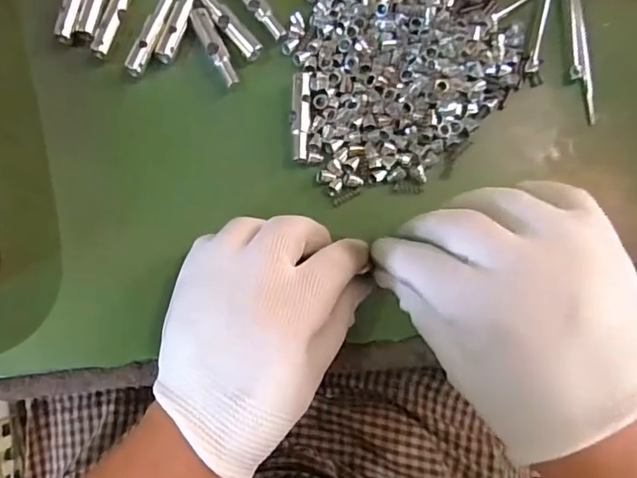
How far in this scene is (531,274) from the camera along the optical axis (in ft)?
0.69

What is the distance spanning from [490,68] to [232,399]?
0.765 feet

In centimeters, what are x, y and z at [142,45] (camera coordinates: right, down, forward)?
(-10.4, -11.4, 28.8)

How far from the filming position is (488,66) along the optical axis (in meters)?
0.31

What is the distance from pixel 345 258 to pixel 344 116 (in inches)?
3.63

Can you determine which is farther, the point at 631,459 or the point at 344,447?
the point at 344,447

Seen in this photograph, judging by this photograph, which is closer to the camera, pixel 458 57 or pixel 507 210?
pixel 507 210

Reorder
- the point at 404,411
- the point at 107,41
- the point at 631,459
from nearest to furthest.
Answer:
the point at 631,459
the point at 107,41
the point at 404,411

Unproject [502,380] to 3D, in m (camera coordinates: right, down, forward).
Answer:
(0.071, 0.057, 0.216)

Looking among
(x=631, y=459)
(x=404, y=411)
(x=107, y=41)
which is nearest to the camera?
(x=631, y=459)

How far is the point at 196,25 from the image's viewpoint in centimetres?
29.5

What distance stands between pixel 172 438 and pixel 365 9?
25.9cm

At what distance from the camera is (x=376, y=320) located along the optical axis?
290 mm

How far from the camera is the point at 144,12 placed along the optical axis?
296 millimetres

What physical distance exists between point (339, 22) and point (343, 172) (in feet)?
0.30

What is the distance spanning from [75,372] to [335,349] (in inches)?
5.69

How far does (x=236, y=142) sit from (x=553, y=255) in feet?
0.57

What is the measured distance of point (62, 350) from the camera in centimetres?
26.1

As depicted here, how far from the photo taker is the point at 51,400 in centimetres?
40.8

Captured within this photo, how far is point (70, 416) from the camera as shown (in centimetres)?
40.5

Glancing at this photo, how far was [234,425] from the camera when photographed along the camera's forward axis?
8.82 inches

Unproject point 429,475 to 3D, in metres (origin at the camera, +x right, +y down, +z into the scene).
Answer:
(0.085, 0.189, 0.422)

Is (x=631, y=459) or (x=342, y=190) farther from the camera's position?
(x=342, y=190)
